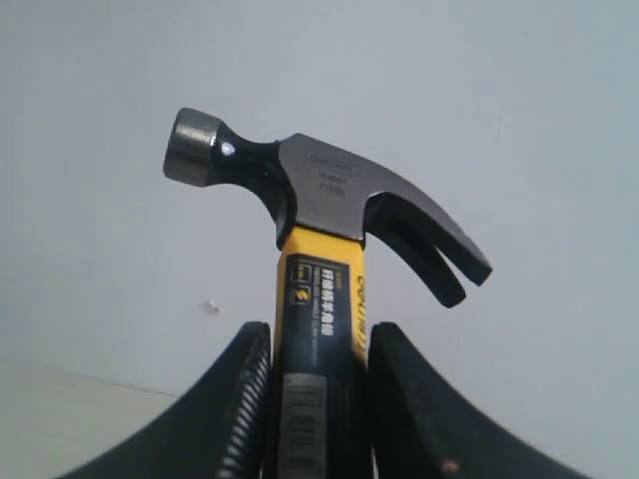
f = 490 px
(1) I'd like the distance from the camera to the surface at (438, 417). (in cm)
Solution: roughly 7.7 centimeters
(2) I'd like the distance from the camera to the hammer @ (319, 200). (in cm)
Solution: roughly 12.4 centimeters
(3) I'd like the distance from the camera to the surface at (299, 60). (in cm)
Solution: roughly 47.6 centimeters
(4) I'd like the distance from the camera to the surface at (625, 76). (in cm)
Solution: roughly 40.4 centimeters
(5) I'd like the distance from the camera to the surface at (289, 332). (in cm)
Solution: roughly 9.9 centimeters
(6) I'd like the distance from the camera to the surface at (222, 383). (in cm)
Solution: roughly 8.6 centimeters
